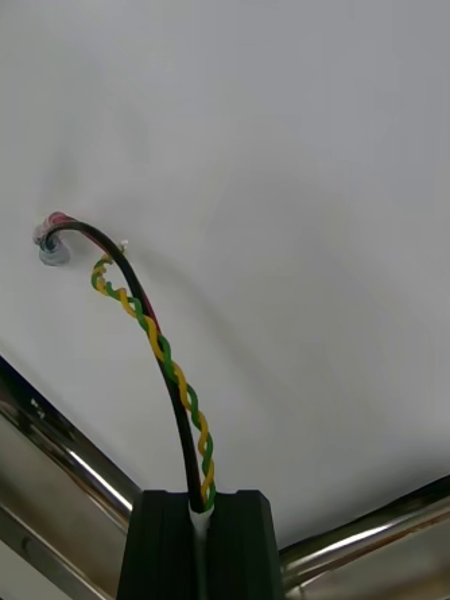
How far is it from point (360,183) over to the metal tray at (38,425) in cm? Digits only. 12.9
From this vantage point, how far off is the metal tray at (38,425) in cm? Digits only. 18.1
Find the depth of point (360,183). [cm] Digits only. 13.7
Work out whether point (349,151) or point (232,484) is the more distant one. point (232,484)
